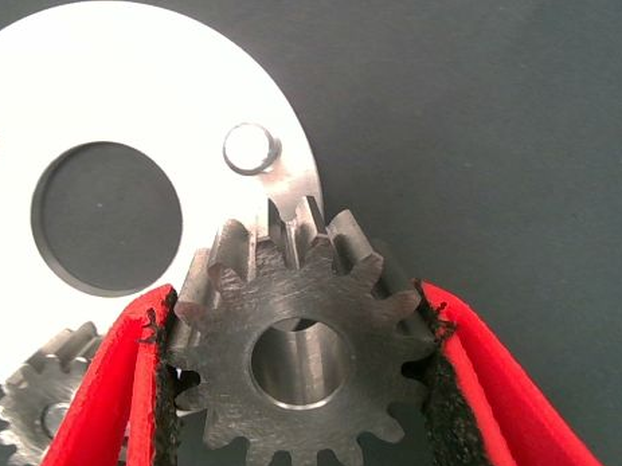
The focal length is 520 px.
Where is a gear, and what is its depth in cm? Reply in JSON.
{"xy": [297, 332], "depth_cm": 9.6}
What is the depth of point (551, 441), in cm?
6.2
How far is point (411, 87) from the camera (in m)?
0.158
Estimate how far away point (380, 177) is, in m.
0.161
